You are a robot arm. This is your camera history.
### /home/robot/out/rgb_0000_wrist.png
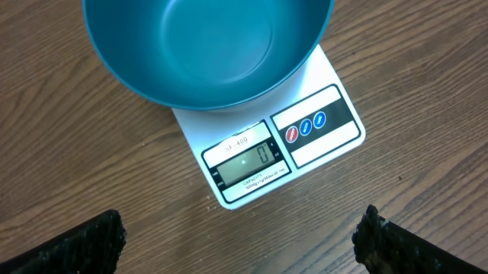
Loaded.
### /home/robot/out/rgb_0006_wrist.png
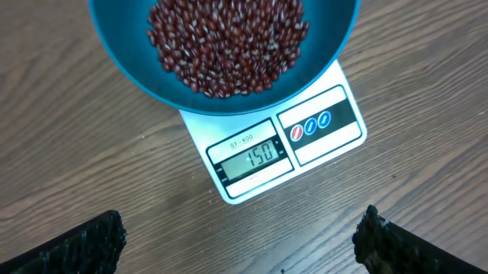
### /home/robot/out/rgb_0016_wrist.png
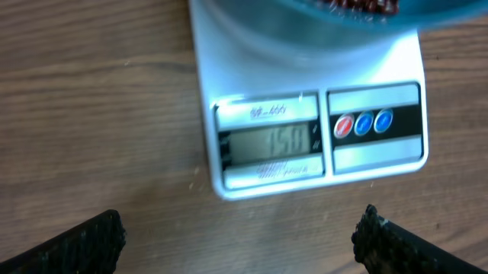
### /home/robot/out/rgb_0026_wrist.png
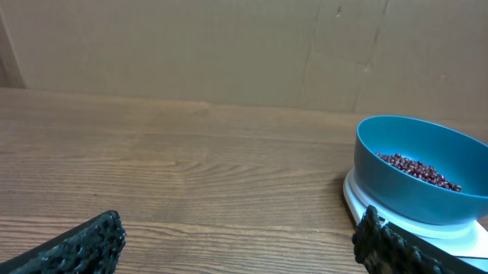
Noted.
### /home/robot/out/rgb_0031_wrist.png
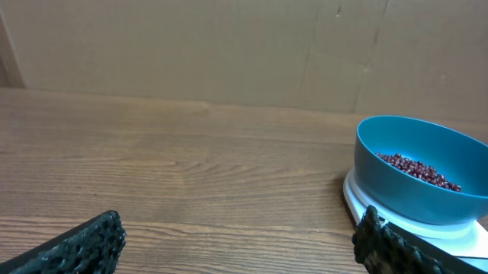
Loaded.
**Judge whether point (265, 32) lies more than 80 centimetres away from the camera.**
No

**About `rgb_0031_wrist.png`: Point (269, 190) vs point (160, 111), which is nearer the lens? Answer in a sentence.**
That would be point (269, 190).

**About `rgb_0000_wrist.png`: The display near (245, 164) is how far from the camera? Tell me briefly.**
Maybe 23.3 centimetres.

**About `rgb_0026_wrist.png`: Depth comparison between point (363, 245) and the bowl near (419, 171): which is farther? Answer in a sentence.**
It's the bowl near (419, 171).

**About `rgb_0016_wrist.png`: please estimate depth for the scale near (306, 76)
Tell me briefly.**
16.2 centimetres from the camera.

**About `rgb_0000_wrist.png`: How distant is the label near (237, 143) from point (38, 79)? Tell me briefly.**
About 24.1 centimetres.

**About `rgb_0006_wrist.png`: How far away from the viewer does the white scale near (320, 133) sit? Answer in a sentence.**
I'd say 23.6 centimetres.

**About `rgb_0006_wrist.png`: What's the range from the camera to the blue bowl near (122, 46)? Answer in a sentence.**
The blue bowl near (122, 46) sits about 16.8 centimetres away.

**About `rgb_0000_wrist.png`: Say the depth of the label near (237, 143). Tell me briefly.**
About 23.2 centimetres.

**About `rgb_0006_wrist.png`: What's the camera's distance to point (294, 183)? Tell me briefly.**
Estimated at 25.3 centimetres.

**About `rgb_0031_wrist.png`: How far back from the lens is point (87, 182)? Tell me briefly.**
About 34.1 centimetres from the camera.

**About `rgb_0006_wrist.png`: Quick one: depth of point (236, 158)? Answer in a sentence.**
It's roughly 23.5 centimetres from the lens.

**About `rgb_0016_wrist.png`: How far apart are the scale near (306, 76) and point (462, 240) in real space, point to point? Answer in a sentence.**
It comes to 18.0 centimetres.

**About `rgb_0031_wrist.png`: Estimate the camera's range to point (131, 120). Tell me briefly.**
Around 50.5 centimetres.

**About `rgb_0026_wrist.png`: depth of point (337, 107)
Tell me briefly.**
About 63.8 centimetres from the camera.

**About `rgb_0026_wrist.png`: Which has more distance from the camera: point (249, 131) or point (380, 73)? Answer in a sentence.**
Point (380, 73) sits farther back.

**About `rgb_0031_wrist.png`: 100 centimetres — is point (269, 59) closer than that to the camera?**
Yes

